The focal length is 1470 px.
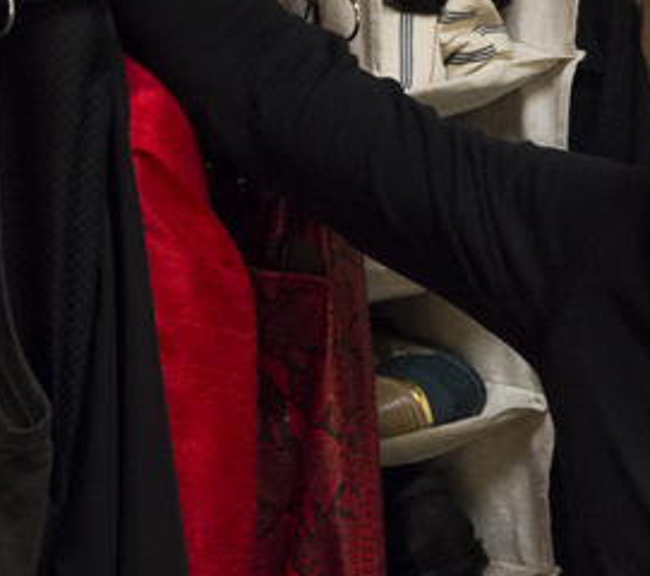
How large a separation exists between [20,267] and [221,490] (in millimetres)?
240

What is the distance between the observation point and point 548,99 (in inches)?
57.4

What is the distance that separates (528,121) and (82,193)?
20.9 inches

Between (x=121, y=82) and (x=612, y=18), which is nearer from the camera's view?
(x=121, y=82)

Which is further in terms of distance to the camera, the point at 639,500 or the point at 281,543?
the point at 281,543

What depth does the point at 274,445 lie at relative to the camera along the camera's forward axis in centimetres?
133

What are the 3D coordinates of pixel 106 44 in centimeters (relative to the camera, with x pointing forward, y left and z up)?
(113, 17, 19)

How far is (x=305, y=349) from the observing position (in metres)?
1.31

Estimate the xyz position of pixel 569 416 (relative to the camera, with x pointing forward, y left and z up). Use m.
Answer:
(1.19, -0.20, -0.10)

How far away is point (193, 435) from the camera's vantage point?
1.19m

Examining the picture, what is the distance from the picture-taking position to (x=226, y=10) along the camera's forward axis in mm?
1240

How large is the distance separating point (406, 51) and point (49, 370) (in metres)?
0.47

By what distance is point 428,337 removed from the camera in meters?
1.58

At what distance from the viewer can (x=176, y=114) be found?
47.4 inches

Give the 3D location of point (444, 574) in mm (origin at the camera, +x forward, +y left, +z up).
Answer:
(1489, -121, -289)

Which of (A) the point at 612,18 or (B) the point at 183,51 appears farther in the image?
(A) the point at 612,18

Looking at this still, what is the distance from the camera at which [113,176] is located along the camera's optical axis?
1.12 metres

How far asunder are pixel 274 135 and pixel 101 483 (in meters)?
0.32

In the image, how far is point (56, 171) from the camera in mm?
1112

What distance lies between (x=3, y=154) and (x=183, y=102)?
0.17 meters

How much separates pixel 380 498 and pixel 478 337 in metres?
0.26
